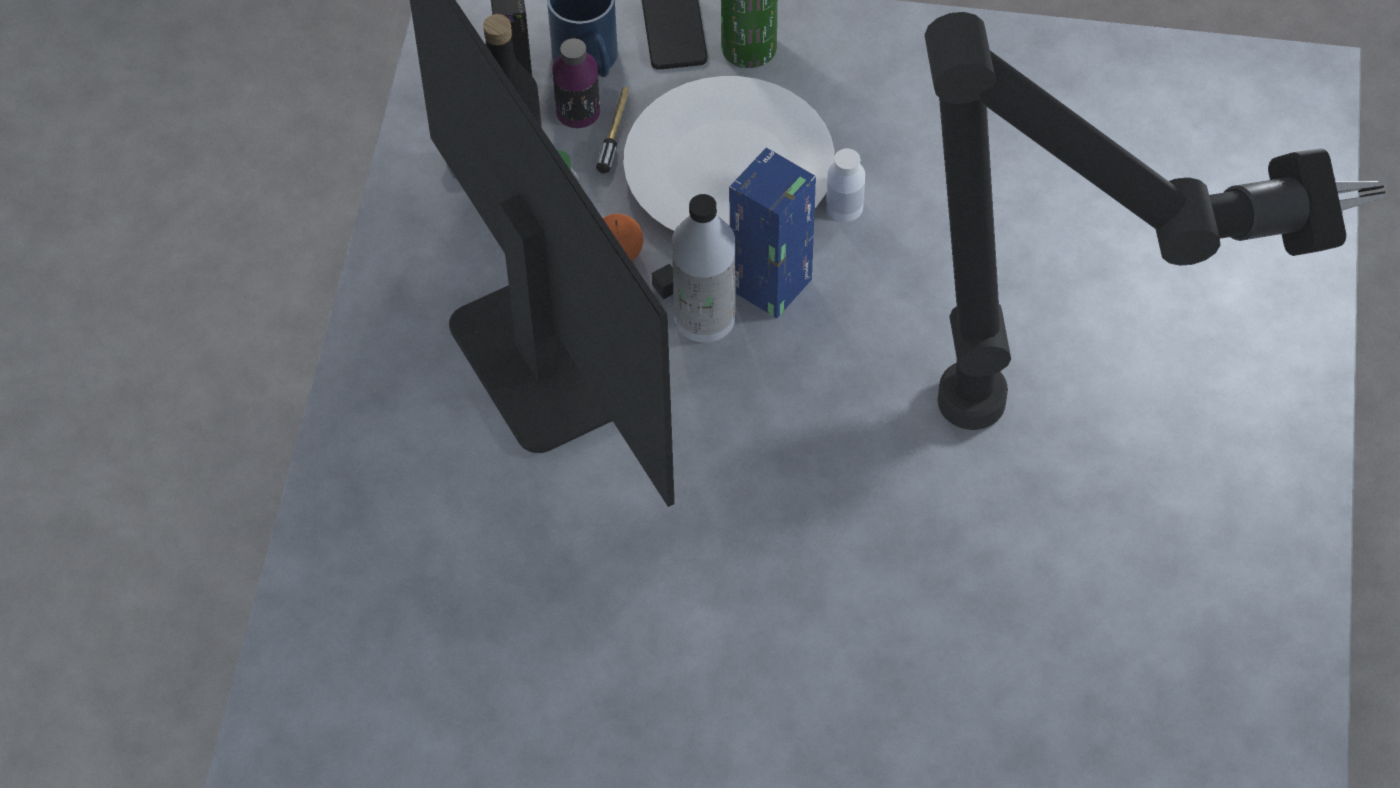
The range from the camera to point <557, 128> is 3.28 m.
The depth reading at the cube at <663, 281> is 3.12 m.
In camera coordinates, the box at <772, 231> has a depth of 2.99 m.
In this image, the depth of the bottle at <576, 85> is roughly 3.21 m.
